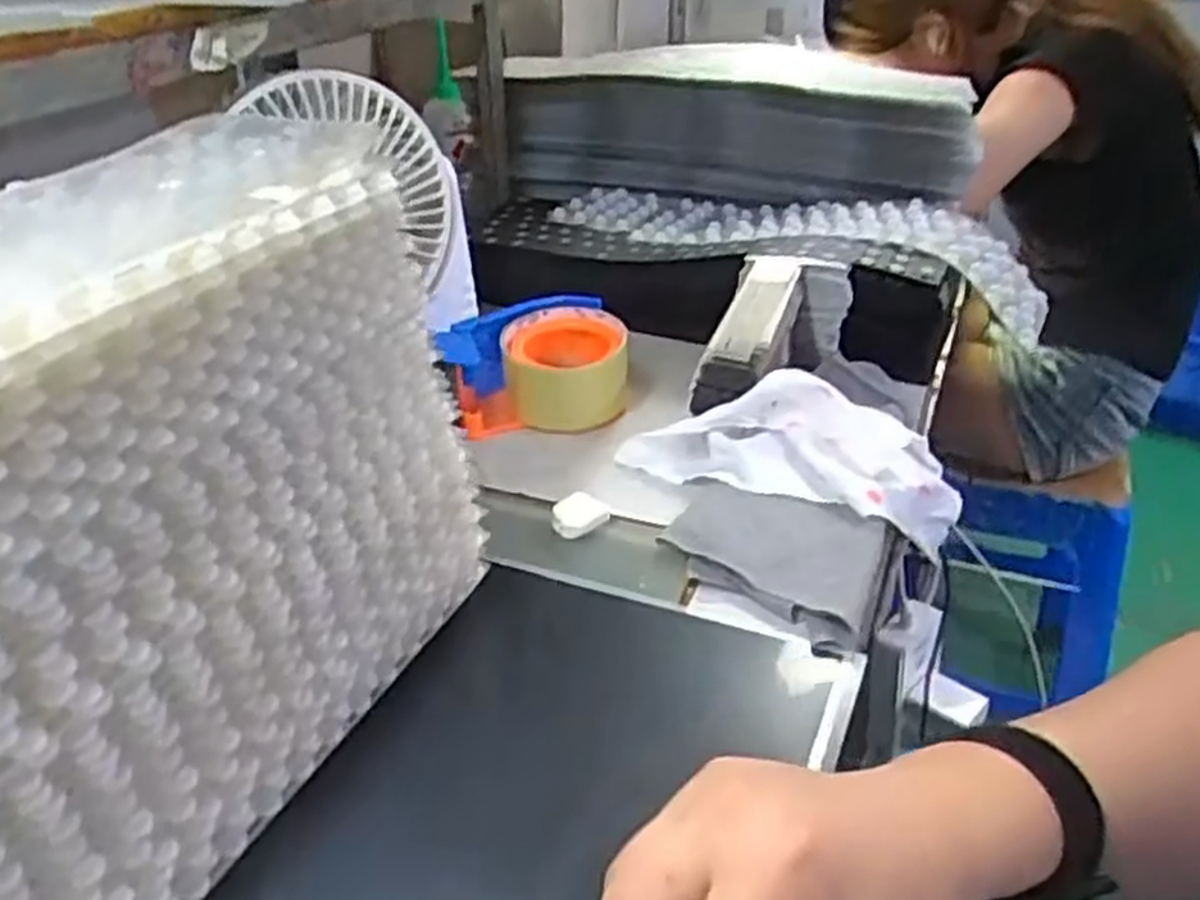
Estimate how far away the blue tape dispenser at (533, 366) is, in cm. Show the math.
Edge pixels: (436, 347), (628, 347)
Actual size: about 12.7 cm
Apparent size = 628 - 436 = 192 px
Focal length: about 970 px
Depth = focal length * actual size / apparent size = 970 * 12.7 / 192 = 64.2 cm
